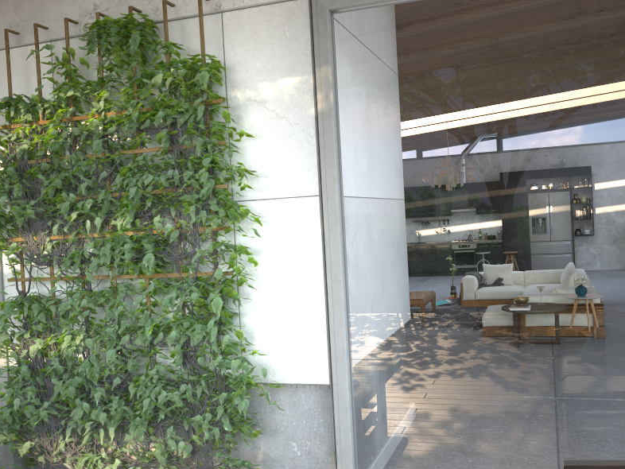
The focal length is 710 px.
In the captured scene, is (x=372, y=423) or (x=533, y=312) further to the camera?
(x=372, y=423)

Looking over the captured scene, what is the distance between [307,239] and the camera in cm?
350

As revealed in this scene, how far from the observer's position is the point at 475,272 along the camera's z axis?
328cm

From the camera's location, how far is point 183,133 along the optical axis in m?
3.69

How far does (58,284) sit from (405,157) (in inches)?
82.3

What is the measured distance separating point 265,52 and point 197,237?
0.99 metres

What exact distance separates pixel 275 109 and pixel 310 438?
5.53 ft

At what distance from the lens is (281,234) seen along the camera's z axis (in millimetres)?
3544

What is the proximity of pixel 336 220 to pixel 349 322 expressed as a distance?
1.66 feet

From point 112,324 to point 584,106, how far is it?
8.42ft

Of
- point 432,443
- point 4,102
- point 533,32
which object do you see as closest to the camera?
point 533,32

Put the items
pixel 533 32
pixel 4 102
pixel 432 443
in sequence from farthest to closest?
1. pixel 4 102
2. pixel 432 443
3. pixel 533 32

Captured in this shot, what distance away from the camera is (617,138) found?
307 cm

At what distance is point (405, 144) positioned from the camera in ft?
11.0

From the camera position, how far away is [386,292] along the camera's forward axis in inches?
134

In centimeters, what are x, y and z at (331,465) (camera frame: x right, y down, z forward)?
(9, 118, 358)

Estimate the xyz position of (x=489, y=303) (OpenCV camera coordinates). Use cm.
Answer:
(81, 32, 326)

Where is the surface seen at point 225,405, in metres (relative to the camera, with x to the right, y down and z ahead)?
(-0.42, 0.83, 3.39)

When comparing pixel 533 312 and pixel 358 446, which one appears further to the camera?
pixel 358 446

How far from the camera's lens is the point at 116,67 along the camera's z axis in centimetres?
370

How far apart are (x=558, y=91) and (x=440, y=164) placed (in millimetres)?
596

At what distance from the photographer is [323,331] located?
3.50 metres

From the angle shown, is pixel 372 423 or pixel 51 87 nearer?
pixel 372 423
